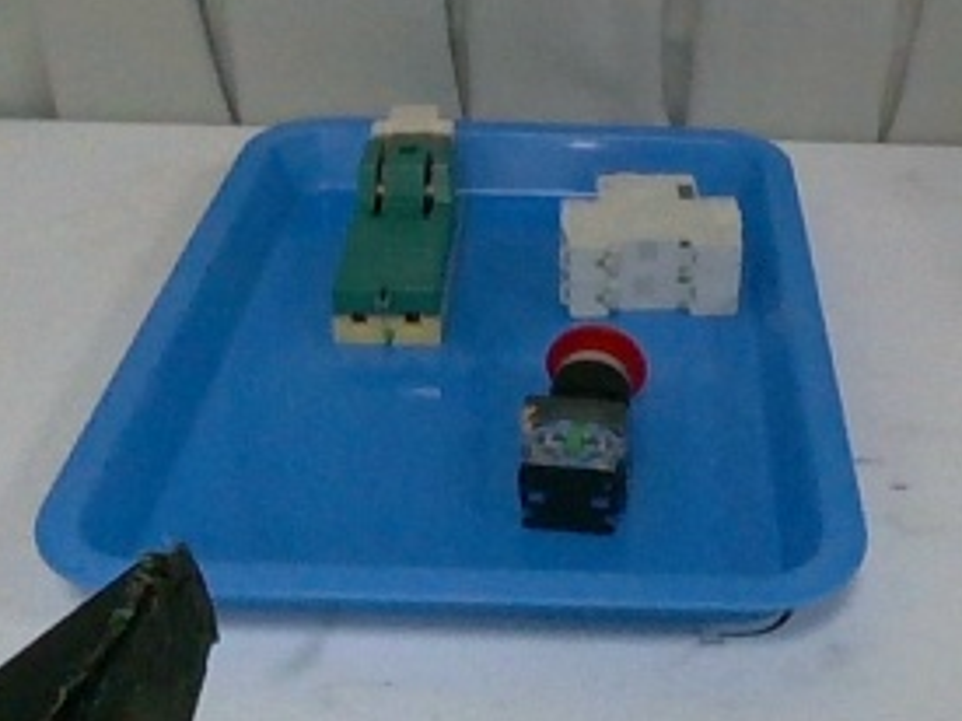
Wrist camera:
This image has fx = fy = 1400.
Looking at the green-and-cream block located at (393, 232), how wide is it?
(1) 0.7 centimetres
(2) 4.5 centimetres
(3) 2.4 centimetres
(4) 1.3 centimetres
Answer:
2
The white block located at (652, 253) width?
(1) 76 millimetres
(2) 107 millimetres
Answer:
1
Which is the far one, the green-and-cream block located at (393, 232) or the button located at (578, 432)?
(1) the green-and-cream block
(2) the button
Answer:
1
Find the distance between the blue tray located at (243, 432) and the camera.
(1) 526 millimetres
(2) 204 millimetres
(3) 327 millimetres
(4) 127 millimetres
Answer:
1
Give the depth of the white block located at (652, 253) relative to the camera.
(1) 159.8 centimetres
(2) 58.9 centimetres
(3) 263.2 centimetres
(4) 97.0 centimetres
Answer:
2
